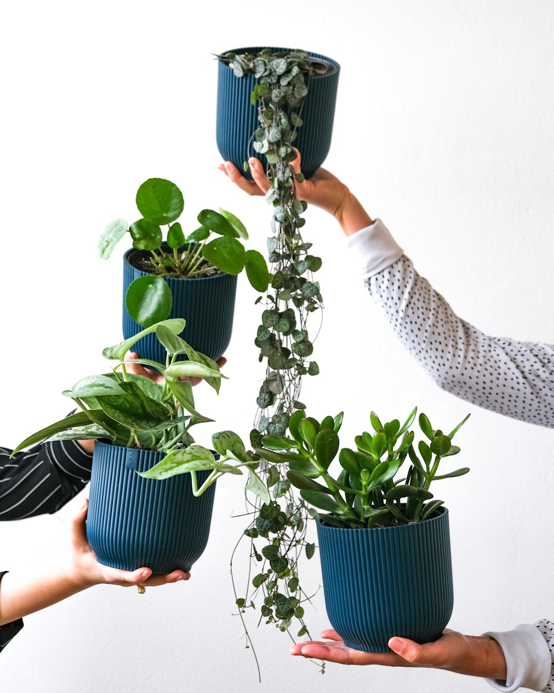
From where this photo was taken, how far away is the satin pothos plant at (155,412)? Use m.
Approximately 1.208 m.
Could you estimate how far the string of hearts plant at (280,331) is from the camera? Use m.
Approximately 1.398 m.
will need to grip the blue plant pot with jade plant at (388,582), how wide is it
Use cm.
Approximately 13.2 cm.
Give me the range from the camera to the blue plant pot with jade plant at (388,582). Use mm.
Approximately 1194 mm.
